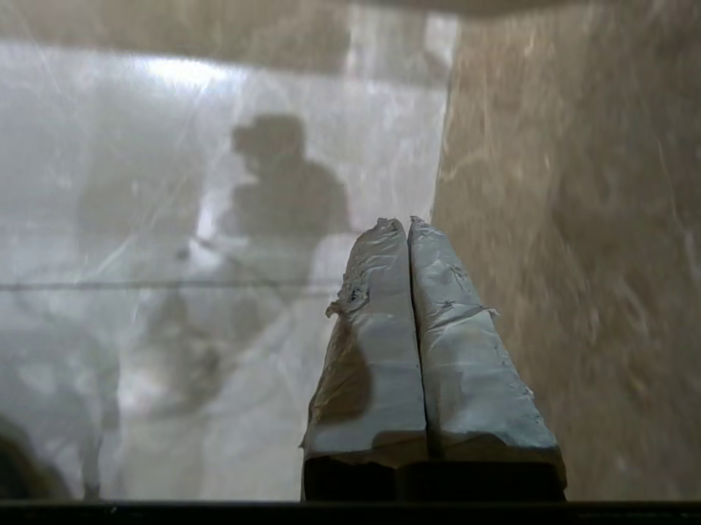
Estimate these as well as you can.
From the camera's point of view, is the surface at column 60, row 397 more than 900 millimetres away? (Y/N)
N
Kindly provide the distance between the darker stone wall at column 625, row 255 and the surface at column 639, row 387.
88 millimetres
What's the depth of the surface at column 594, row 58 in this frame?
333 millimetres
how far apart the surface at column 594, row 58 and the surface at column 309, row 321
428 millimetres
quick check: the surface at column 198, row 109 or the darker stone wall at column 625, row 255 closer to cam?
The darker stone wall at column 625, row 255
How far is the surface at column 309, row 321 from me, looking through this camera?
616 millimetres
Range to the surface at column 472, row 79?
498 millimetres
What's the distance to the surface at column 466, row 130 from the camera position?
512 millimetres
